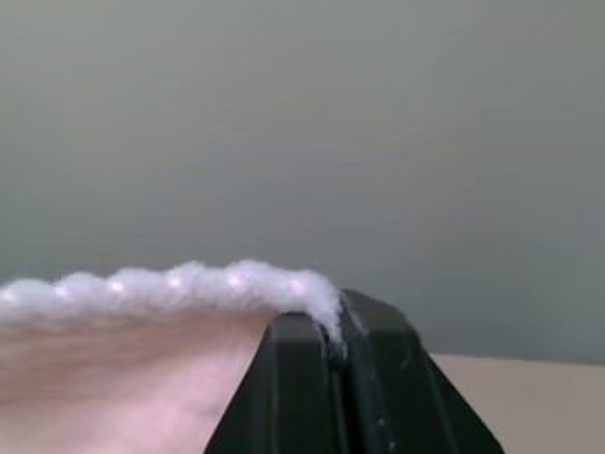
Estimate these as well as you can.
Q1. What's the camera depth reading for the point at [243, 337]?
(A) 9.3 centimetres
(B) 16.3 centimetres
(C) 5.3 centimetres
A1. A

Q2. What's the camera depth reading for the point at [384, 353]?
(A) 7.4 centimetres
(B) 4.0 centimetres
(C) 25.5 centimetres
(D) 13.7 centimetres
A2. A

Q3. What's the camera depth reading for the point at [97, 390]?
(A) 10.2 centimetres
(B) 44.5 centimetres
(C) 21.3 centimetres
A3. A

